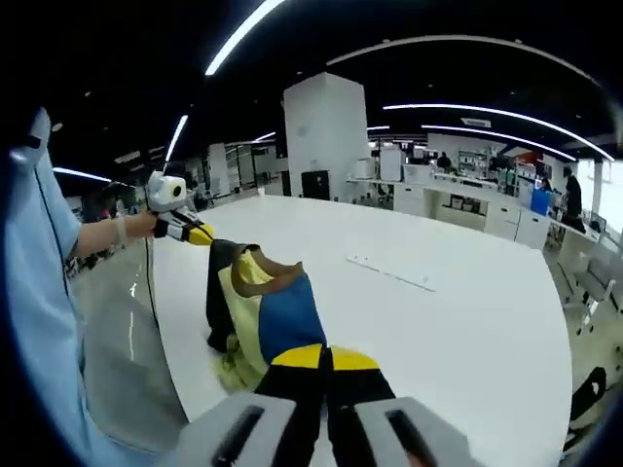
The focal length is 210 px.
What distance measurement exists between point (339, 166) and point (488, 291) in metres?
2.850

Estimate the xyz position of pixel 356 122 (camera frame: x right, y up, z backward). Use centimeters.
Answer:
(57.9, 210.7, -291.2)

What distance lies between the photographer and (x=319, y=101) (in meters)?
2.470

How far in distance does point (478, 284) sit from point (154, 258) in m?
1.283

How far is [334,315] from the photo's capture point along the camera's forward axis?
42.1 centimetres

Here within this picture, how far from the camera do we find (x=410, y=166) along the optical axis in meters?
2.113

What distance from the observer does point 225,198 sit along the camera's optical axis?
5.211 meters

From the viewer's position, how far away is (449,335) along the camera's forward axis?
32.7cm

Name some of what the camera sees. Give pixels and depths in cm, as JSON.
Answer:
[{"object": "pale strip", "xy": [397, 275], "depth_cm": 53.9}, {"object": "white table", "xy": [458, 311], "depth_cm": 37.9}]

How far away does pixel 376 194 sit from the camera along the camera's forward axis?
10.682ft

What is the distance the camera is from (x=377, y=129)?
5.579 metres

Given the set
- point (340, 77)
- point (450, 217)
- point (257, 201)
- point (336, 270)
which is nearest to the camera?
point (336, 270)

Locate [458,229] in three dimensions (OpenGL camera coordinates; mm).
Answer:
(669, 98, -850)

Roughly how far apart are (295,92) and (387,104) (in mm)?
2649

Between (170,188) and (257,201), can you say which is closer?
(170,188)

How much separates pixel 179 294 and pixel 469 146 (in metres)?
7.008

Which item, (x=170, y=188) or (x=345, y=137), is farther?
(x=345, y=137)

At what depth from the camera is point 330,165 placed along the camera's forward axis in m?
2.823
